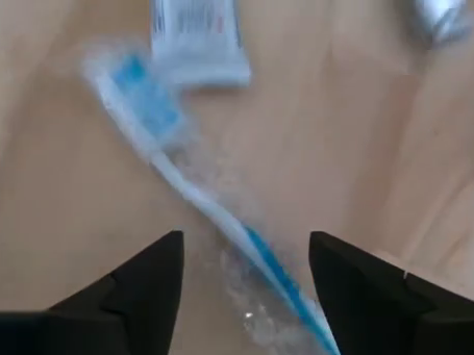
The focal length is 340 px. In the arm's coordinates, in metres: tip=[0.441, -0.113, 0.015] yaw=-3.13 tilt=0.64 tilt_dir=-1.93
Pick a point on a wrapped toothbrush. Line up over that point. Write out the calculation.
Wrapped toothbrush: pixel (194, 198)
Going straight down, the gripper lands at: (237, 251)
Gap right in the image ≈ -0.016 m
Gap up in the image ≈ 0.019 m
Image right, in the arm's axes = (cos(yaw), sin(yaw)) = (cos(-3.13), sin(-3.13)) = (-1.000, -0.012)
Image up, in the arm's axes = (-sin(yaw), cos(yaw)) = (0.012, -1.000)
Move = gap right * image right + gap up * image up = -0.016 * (-1.000, -0.012) + 0.019 * (0.012, -1.000) = (0.016, -0.019) m
Target = tip + move = (0.441, -0.113) + (0.016, -0.019) = (0.457, -0.132) m
Length of the move = sqrt(0.016^2 + (-0.019)^2) = 0.025 m
Lined up before moving (within 0.02 m)? 0.025 >= 0.02, so no
